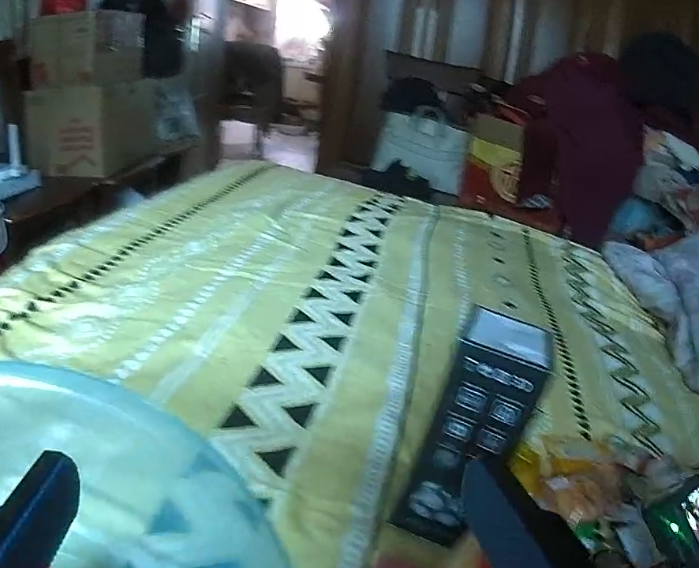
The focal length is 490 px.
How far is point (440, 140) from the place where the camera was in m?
1.76

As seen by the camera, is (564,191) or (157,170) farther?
(157,170)

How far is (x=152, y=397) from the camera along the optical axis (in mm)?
437

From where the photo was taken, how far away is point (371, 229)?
39.36 inches

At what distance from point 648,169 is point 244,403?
1.64m

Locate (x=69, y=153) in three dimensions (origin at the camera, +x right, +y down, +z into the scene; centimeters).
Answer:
(-88.6, -45.1, 135.0)

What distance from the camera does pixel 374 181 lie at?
1768 millimetres

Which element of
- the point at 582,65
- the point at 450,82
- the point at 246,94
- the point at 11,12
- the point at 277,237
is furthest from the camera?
the point at 246,94

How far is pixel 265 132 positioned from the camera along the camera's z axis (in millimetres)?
3919

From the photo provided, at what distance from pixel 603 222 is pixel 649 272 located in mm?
650

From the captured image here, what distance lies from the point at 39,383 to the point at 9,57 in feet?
5.25

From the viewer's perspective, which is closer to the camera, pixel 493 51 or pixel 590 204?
pixel 590 204

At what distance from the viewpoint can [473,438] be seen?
0.33 m

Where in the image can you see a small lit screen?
(697, 528)

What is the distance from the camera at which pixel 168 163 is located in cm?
188.7

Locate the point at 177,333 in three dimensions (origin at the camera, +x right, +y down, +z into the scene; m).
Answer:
(-0.200, 0.056, 0.541)

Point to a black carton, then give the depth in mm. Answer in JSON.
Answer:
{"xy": [484, 414], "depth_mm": 327}

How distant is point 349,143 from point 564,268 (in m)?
1.25

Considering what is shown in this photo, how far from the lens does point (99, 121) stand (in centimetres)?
132.3
